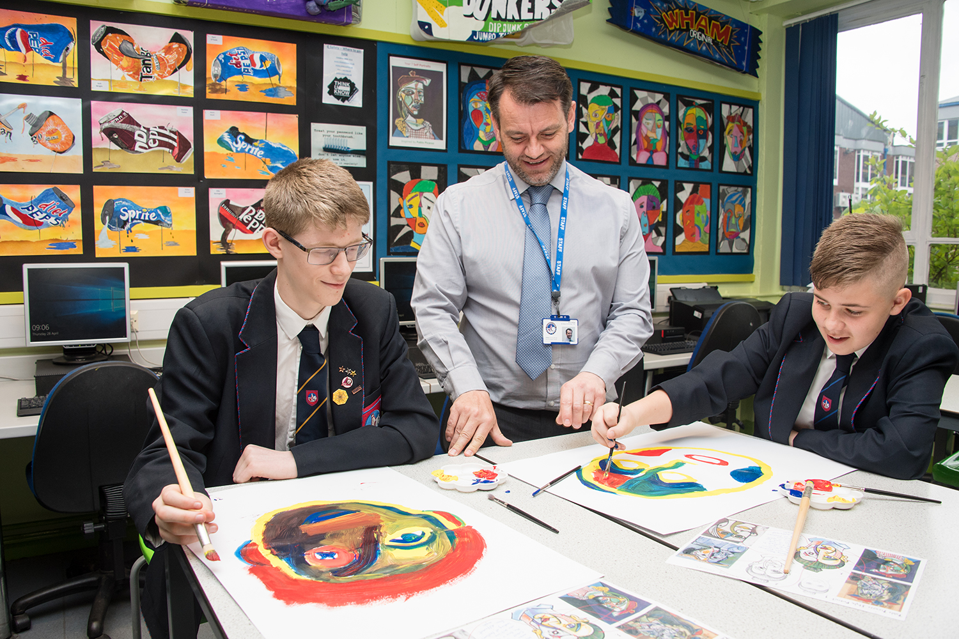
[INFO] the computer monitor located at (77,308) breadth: 0.34m
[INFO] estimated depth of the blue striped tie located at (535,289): 1.86m
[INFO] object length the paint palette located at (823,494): 0.14m
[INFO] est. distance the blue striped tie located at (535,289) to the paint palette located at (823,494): 0.75m
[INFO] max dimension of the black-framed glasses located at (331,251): 0.17m
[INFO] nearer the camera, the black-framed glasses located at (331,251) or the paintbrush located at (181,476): The paintbrush
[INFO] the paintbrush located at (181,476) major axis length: 0.27m
